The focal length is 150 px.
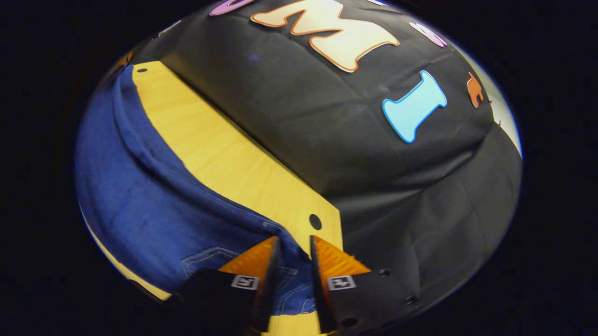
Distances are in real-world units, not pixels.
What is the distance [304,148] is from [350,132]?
5.58 inches

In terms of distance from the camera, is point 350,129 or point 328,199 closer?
point 350,129

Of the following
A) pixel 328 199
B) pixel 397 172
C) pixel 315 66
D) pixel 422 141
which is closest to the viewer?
pixel 315 66

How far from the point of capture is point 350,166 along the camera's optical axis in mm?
452

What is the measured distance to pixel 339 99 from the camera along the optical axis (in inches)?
13.07

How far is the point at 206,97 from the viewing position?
0.354m

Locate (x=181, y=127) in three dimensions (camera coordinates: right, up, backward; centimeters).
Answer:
(-28.1, 11.9, -25.5)

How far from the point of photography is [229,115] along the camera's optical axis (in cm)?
38.6

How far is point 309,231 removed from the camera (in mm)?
356

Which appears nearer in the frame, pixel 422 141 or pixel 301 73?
pixel 301 73

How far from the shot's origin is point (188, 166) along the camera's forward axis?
22.8cm

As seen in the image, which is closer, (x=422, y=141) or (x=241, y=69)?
(x=241, y=69)

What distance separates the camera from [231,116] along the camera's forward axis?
0.389 m

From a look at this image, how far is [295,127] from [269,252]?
356 millimetres

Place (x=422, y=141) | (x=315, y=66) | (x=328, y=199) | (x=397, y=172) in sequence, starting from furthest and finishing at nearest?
1. (x=328, y=199)
2. (x=397, y=172)
3. (x=422, y=141)
4. (x=315, y=66)

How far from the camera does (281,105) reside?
35.4 centimetres

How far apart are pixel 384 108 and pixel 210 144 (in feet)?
1.521

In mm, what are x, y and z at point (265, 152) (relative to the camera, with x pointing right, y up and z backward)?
(-107, 68, -446)

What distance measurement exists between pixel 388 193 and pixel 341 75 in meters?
0.518

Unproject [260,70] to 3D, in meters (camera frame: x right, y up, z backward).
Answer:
(-0.102, 0.297, -0.293)

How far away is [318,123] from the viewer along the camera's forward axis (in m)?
0.376

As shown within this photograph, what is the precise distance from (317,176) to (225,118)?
0.369 meters

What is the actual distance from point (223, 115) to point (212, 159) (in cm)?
21.6
